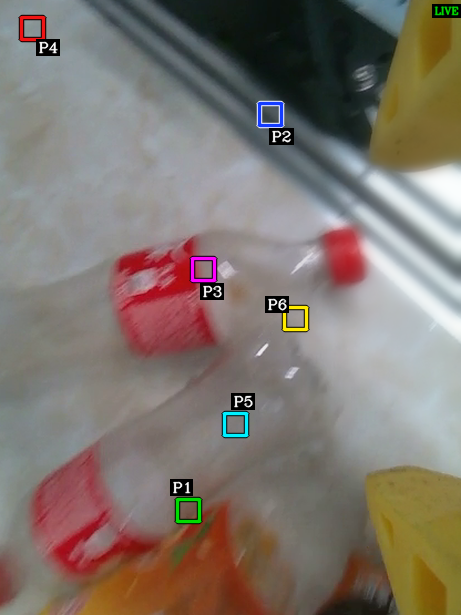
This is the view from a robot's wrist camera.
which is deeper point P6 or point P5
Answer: point P6
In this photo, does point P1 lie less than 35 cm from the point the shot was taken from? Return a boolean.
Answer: True
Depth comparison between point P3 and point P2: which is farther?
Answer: point P2
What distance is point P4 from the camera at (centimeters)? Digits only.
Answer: 34.7
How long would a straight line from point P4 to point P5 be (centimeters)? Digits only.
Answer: 34.6
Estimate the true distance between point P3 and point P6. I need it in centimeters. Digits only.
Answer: 7.1
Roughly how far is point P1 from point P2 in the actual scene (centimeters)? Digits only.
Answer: 24.5
